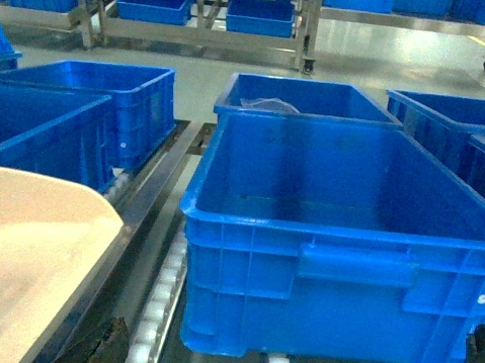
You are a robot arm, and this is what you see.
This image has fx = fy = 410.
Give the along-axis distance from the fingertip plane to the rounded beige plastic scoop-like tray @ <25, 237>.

About 173 millimeters along the axis.

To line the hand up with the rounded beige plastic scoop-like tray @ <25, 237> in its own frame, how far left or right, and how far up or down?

Go 178 millimeters to the left and 83 millimeters down.

